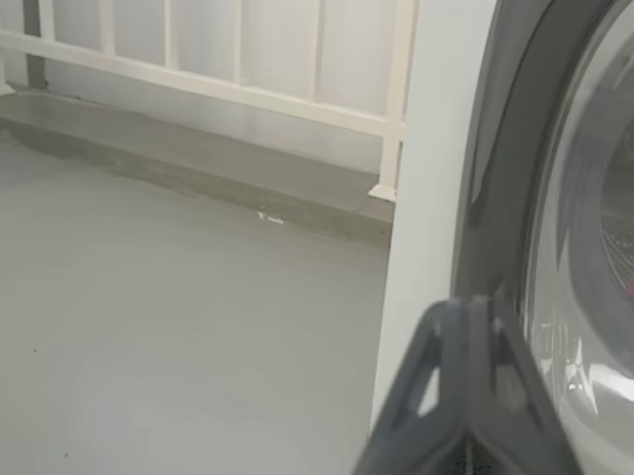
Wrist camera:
The surface at (x=259, y=305) is at a depth of 1.32 meters.
Between the surface at (x=369, y=44) and the surface at (x=19, y=28), the one closer to the camera is the surface at (x=369, y=44).
From the lens, the surface at (x=457, y=93) is about 0.52 meters away.
A straight line from the surface at (x=19, y=28) to the surface at (x=237, y=211) would be 0.76 meters long.
Of the surface at (x=237, y=211) and the surface at (x=113, y=444), the shallower in depth is the surface at (x=113, y=444).
The surface at (x=234, y=455) lies at roughly 0.94 meters from the camera.
The 3D distance between the surface at (x=369, y=44) and the surface at (x=457, y=93) comes to 1.08 meters.
